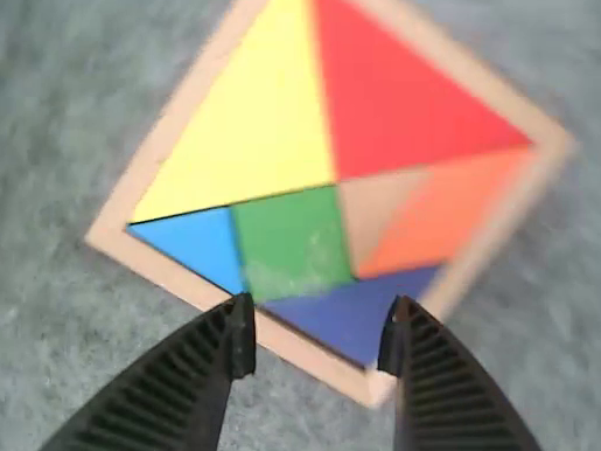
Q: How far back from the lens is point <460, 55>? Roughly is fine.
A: 19 cm
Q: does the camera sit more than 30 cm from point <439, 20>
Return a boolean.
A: false
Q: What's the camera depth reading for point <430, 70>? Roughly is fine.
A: 19 cm
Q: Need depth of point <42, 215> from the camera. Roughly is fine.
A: 19 cm
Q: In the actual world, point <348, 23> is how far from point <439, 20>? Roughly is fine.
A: 3 cm
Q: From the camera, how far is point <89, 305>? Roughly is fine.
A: 19 cm
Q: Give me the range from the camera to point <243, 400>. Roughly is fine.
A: 21 cm
